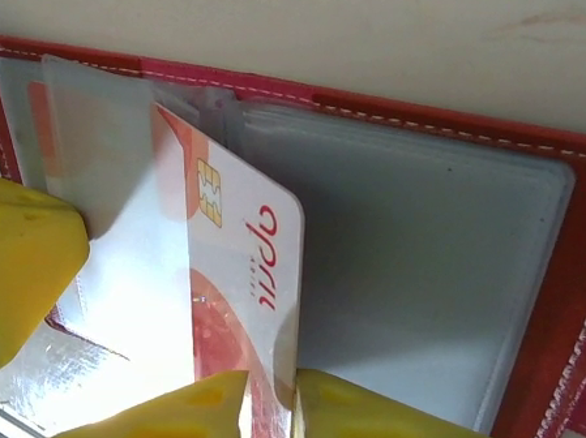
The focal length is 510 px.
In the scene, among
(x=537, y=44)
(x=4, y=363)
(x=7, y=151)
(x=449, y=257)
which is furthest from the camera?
(x=7, y=151)

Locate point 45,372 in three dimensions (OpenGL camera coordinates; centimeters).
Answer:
(-11.1, -6.9, -22.4)

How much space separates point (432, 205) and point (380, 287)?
2.4cm

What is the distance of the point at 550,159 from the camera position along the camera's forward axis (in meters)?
0.08

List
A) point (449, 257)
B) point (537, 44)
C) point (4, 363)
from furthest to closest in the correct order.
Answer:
1. point (4, 363)
2. point (449, 257)
3. point (537, 44)

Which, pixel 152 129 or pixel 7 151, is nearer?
pixel 152 129

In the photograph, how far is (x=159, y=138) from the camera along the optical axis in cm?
11.7

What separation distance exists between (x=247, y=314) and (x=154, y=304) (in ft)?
0.20

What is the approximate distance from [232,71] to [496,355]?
3.08 inches

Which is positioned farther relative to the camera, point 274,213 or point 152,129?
point 152,129

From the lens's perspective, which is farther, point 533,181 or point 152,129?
point 152,129

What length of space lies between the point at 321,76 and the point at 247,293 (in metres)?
0.04

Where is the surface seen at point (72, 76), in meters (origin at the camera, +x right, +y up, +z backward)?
(-0.054, 0.035, -0.123)

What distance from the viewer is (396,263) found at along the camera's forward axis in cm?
10.8

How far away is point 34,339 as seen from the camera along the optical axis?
213mm

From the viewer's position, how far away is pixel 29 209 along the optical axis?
0.13 meters

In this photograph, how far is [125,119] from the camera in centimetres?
12.0

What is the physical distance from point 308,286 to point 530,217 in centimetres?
5.1

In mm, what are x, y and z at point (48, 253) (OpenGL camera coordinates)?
(-63, -9, -130)

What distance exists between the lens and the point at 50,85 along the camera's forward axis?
12.8 cm

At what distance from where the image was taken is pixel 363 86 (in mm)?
95

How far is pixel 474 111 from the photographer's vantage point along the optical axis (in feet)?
0.29

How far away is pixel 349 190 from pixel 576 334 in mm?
48
